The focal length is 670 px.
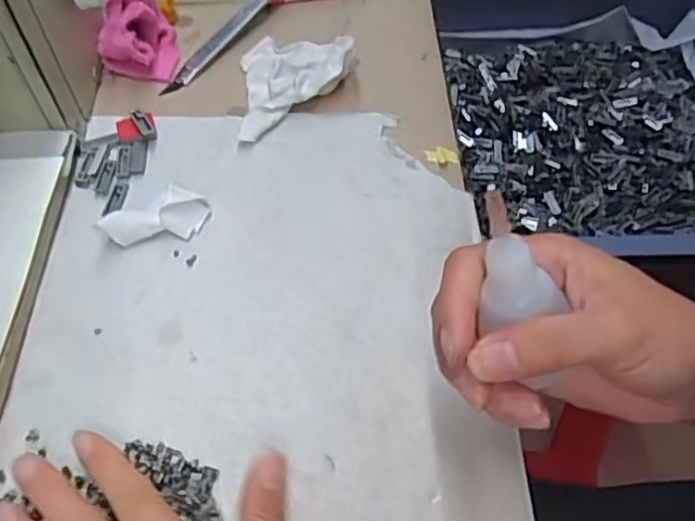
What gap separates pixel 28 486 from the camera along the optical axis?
0.872 feet

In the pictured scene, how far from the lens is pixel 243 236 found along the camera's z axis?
13.93 inches

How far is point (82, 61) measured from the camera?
408 mm

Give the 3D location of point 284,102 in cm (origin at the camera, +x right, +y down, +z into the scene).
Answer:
(-3.7, -9.3, 39.5)

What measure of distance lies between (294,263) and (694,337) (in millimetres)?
183

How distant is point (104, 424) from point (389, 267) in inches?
6.03

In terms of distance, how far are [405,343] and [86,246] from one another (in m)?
0.174

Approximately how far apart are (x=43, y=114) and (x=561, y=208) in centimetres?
46.5

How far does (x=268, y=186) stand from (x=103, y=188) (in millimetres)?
92

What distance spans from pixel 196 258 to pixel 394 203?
0.354 ft

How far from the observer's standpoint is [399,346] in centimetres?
31.6

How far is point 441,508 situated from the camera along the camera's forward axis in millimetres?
272

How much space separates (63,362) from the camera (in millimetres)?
313

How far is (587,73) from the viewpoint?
75.2cm

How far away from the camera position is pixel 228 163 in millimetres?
385

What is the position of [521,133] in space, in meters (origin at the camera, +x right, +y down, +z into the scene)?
(0.178, -0.129, 0.693)

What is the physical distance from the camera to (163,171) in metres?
0.380

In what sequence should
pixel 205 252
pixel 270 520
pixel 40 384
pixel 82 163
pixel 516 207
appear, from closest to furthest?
1. pixel 270 520
2. pixel 40 384
3. pixel 205 252
4. pixel 82 163
5. pixel 516 207

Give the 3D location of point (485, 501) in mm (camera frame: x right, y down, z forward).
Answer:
(55, 97, 272)

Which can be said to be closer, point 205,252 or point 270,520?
point 270,520

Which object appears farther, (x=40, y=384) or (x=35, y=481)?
(x=40, y=384)

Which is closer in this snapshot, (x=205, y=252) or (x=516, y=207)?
(x=205, y=252)

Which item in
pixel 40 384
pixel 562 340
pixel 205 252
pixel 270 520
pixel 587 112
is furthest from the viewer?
pixel 587 112
